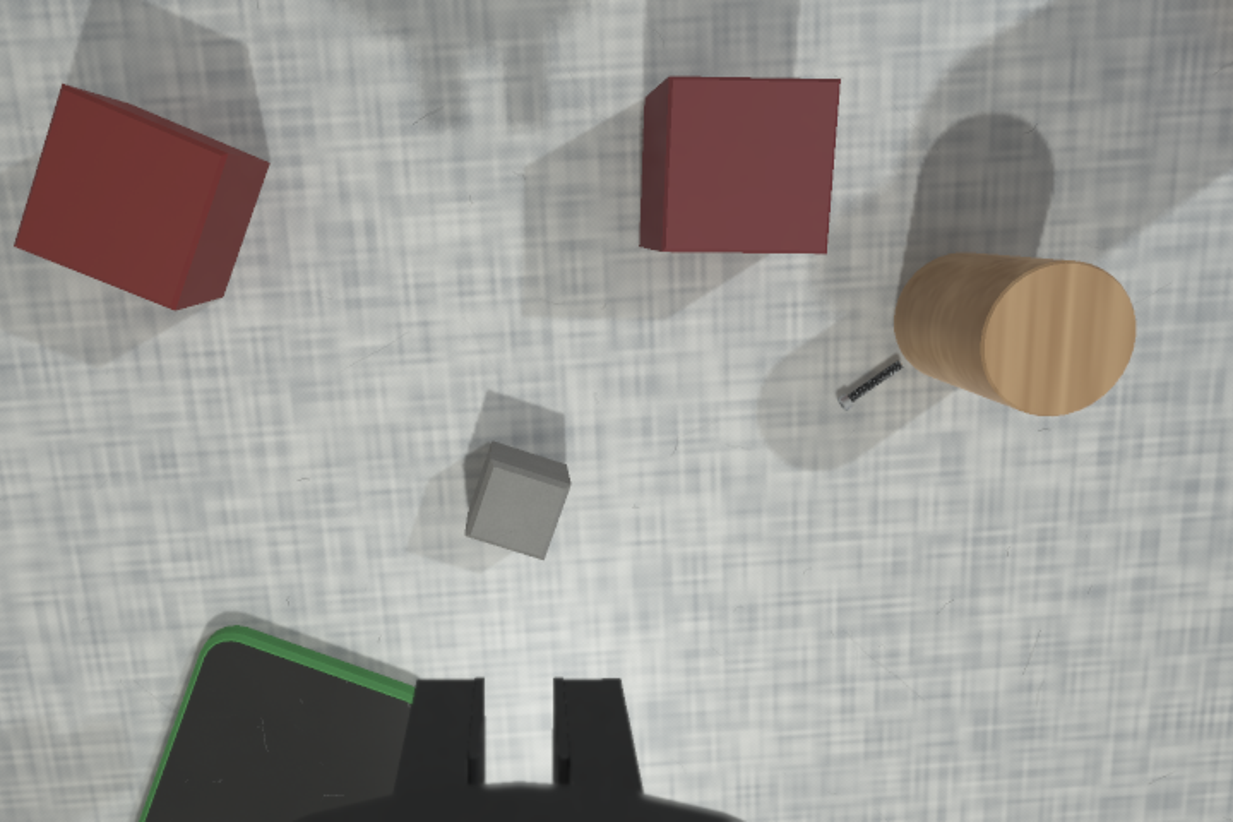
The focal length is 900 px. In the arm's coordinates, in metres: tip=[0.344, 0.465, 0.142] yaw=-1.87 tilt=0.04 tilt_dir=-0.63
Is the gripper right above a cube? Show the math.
Cube: pixel (518, 500)
Spot straight below the gripper: (514, 495)
Gap right in the picture ≈ 0.001 m
Gap up in the picture ≈ -0.002 m
Picture right, in the arm's axes = (cos(yaw), sin(yaw)) = (cos(-1.87), sin(-1.87)) = (-0.295, -0.956)
Picture up, in the arm's axes = (-sin(yaw), cos(yaw)) = (0.956, -0.295)
Move = gap right × picture right + gap up × picture up = 0.001 × (-0.295, -0.956) + (-0.002) × (0.956, -0.295) = (-0.002, 0.000) m
New position = tip + move = (0.344, 0.465) + (-0.002, 0.000) = (0.342, 0.465) m
Length of the move = √((-0.002)² + 0.000²) = 0.002 m
Lined up (within 0.02 m)? 0.002 < 0.02, so yes
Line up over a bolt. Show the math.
Bolt: pixel (869, 386)
Spot straight below the gripper: (514, 495)
Gap right in the picture ≈ 0.105 m
Gap up in the picture ≈ 0.026 m
Picture right, in the arm's axes = (cos(yaw), sin(yaw)) = (cos(-1.87), sin(-1.87)) = (-0.295, -0.956)
Picture up, in the arm's axes = (-sin(yaw), cos(yaw)) = (0.956, -0.295)
Move = gap right × picture right + gap up × picture up = 0.105 × (-0.295, -0.956) + 0.026 × (0.956, -0.295) = (-0.006, -0.108) m
New position = tip + move = (0.344, 0.465) + (-0.006, -0.108) = (0.338, 0.357) m
Length of the move = √((-0.006)² + (-0.108)²) = 0.108 m
Lined up to begin with (within 0.02 m)? 0.108 ≥ 0.02, so no
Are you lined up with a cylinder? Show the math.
Cylinder: pixel (1018, 329)
Spot straight below the gripper: (514, 495)
Gap right in the picture ≈ 0.120 m
Gap up in the picture ≈ 0.049 m
Picture right, in the arm's axes = (cos(yaw), sin(yaw)) = (cos(-1.87), sin(-1.87)) = (-0.295, -0.956)
Picture up, in the arm's axes = (-sin(yaw), cos(yaw)) = (0.956, -0.295)
Move = gap right × picture right + gap up × picture up = 0.120 × (-0.295, -0.956) + 0.049 × (0.956, -0.295) = (0.011, -0.129) m
New position = tip + move = (0.344, 0.465) + (0.011, -0.129) = (0.355, 0.336) m
Length of the move = √(0.011² + (-0.129)²) = 0.129 m
Lined up (within 0.02 m)? 0.129 ≥ 0.02, so no
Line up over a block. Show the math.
Block: pixel (738, 165)
Spot straight below the gripper: (514, 495)
Gap right in the picture ≈ 0.054 m
Gap up in the picture ≈ 0.087 m
Picture right, in the arm's axes = (cos(yaw), sin(yaw)) = (cos(-1.87), sin(-1.87)) = (-0.295, -0.956)
Picture up, in the arm's axes = (-sin(yaw), cos(yaw)) = (0.956, -0.295)
Move = gap right × picture right + gap up × picture up = 0.054 × (-0.295, -0.956) + 0.087 × (0.956, -0.295) = (0.067, -0.077) m
New position = tip + move = (0.344, 0.465) + (0.067, -0.077) = (0.411, 0.388) m
Length of the move = √(0.067² + (-0.077)²) = 0.102 m
Lined up to begin with (within 0.02 m)? 0.102 ≥ 0.02, so no
